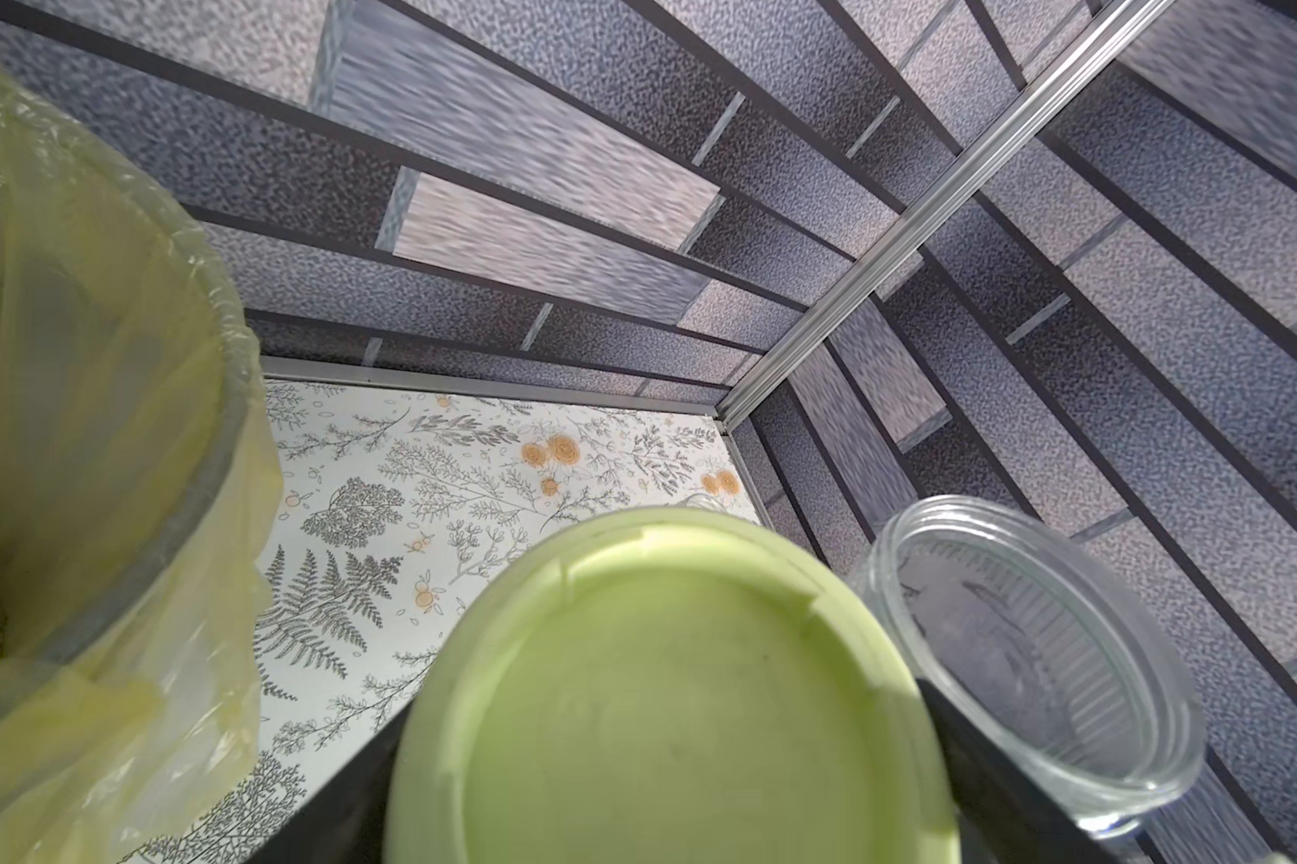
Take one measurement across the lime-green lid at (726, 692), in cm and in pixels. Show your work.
Actual size ≈ 7.3 cm
Edge pixels: (420, 692), (918, 692)
Apparent size = 918 − 420 = 498 px
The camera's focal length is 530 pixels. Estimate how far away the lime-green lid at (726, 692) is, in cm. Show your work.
Distance from the camera = focal length × actual size / apparent size = 530 × 7.3 / 498 = 7.8 cm
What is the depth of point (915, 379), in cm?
70.0
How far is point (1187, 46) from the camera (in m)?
0.53
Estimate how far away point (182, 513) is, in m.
0.14
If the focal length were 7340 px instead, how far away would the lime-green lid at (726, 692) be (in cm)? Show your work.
Distance from the camera = focal length × actual size / apparent size = 7340 × 7.3 / 498 = 107.6 cm
